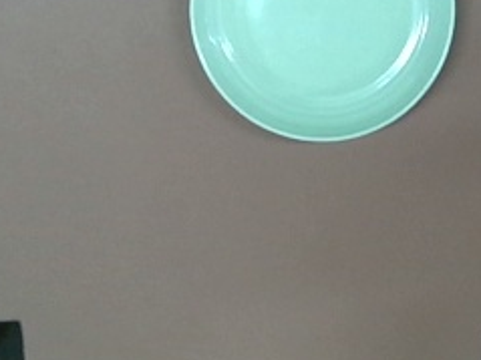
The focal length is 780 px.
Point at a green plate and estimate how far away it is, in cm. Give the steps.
Location: (321, 1)
Edge pixels: (190, 9), (453, 9)
Size in pixels = 453 − 190 = 263 px
Physical size ≈ 20.0 cm
Distance = focal length × physical size / size in pixels = 780 × 20.0 / 263 = 59.3 cm
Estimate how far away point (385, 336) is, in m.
0.648
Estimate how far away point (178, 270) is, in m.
0.648
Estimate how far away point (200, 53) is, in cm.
59.6
